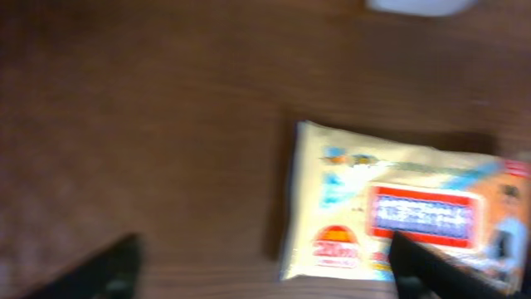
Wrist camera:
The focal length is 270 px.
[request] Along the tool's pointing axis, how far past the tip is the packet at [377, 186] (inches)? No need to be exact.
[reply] 5 inches ahead.
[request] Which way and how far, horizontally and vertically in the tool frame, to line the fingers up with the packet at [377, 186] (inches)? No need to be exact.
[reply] Move the gripper 4 inches right and 2 inches down.
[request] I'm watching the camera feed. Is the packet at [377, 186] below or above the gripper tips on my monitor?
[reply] In the photo, the packet at [377, 186] is above the gripper tips.
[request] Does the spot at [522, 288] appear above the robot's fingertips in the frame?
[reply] No.
